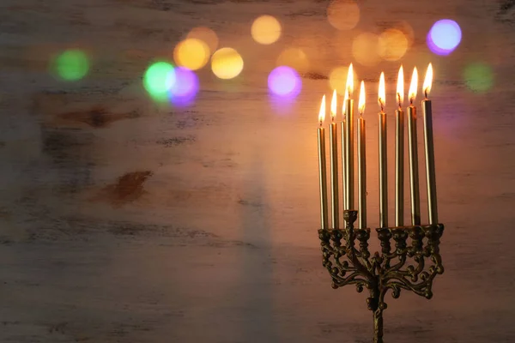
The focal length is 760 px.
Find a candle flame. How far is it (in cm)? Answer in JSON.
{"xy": [401, 87], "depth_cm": 73.5}
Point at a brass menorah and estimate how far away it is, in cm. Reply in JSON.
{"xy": [400, 237], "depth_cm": 69.8}
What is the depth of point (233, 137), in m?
0.87
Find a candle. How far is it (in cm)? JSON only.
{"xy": [429, 149], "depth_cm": 70.1}
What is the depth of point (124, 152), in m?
0.87
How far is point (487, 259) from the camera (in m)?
0.85
